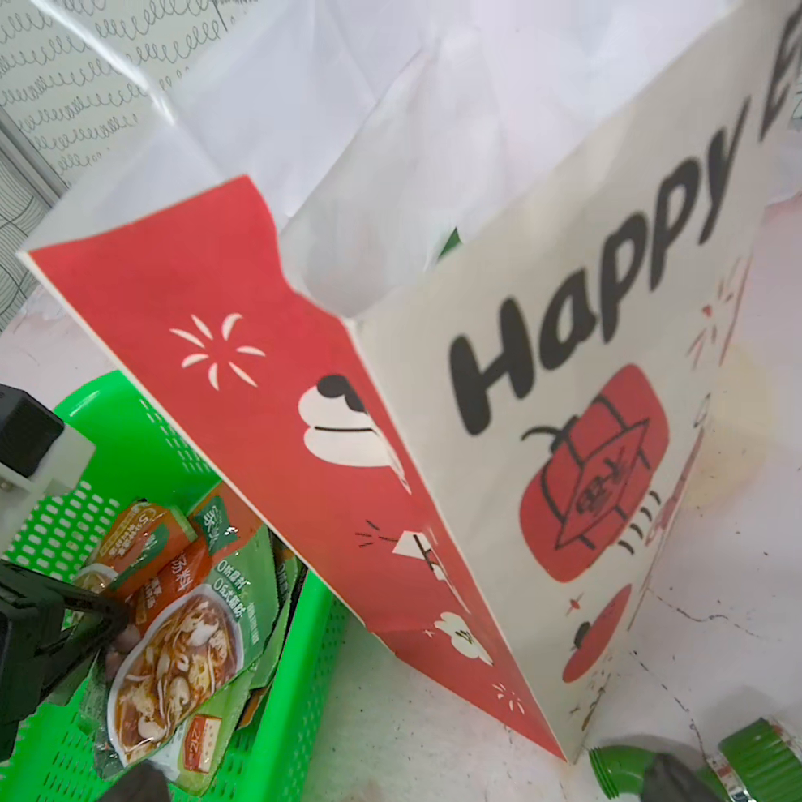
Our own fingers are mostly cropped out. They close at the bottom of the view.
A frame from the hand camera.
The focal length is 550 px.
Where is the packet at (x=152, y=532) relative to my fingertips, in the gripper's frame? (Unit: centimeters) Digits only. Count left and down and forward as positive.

[15.8, 9.7, 23.1]

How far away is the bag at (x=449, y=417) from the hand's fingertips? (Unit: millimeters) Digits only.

61

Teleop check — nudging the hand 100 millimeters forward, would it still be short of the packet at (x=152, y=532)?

yes

